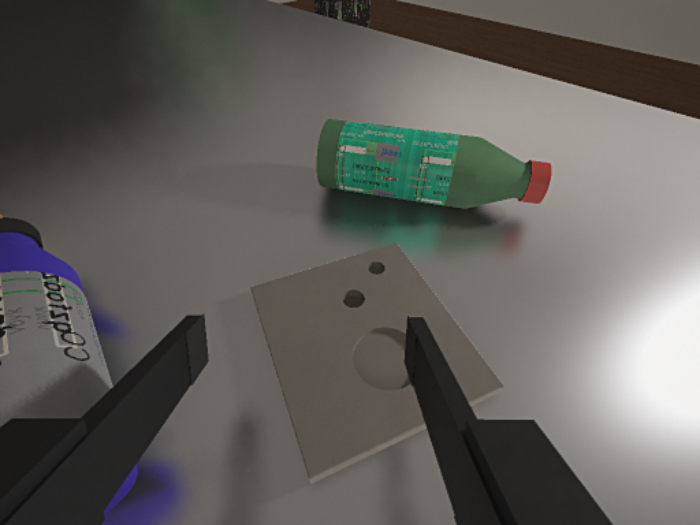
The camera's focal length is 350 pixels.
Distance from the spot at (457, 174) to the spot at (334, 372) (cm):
15.8
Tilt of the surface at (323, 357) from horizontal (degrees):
0
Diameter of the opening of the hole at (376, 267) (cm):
1.1
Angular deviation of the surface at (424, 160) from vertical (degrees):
41
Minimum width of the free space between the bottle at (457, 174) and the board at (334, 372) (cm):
4.6
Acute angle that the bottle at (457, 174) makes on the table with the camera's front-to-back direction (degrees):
76
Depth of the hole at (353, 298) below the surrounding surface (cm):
0.6
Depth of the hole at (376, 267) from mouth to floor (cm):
0.4
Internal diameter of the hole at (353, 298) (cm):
1.3
